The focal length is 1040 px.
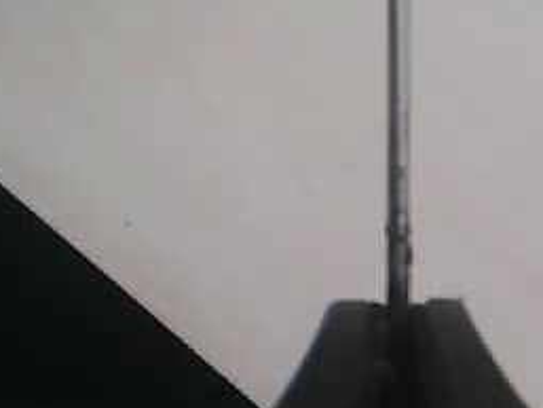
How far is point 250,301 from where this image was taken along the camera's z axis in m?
0.296

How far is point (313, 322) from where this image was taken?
28.9 centimetres

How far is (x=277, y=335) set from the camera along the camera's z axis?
0.294m

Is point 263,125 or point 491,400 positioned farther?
point 263,125

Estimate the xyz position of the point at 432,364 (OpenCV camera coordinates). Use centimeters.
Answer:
(1.5, 1.5, 9.9)

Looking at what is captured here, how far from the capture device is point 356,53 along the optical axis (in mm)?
271

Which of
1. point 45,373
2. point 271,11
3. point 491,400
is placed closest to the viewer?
point 491,400

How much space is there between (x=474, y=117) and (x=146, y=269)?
10.8cm

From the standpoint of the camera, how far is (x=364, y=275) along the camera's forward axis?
0.280 metres

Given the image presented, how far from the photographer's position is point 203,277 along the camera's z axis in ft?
0.990

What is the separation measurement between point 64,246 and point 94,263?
11mm

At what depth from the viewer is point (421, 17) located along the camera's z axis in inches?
10.28

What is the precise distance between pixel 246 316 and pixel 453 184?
0.235 feet

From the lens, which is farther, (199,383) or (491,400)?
(199,383)

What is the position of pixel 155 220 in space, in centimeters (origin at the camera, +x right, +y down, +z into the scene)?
(-3.3, 0.4, 30.6)

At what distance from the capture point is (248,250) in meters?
0.294

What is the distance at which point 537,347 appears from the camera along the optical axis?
10.33 inches

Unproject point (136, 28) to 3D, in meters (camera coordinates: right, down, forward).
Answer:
(-0.038, -0.050, 0.298)

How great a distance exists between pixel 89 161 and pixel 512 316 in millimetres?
130

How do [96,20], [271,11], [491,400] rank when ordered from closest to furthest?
1. [491,400]
2. [271,11]
3. [96,20]

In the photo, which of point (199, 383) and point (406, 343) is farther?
point (199, 383)

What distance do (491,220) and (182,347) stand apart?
0.100 meters

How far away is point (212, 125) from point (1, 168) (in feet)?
0.240
